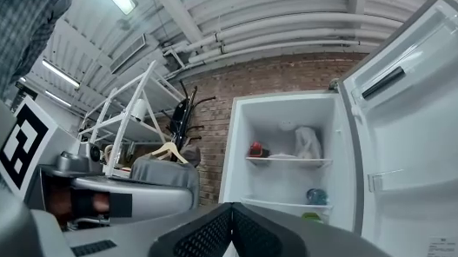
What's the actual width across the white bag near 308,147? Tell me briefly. The real width of the white bag near 308,147 is roughly 12.6 cm.
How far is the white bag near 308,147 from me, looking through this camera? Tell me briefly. From the viewpoint of this photo, the white bag near 308,147 is 64.3 cm away.
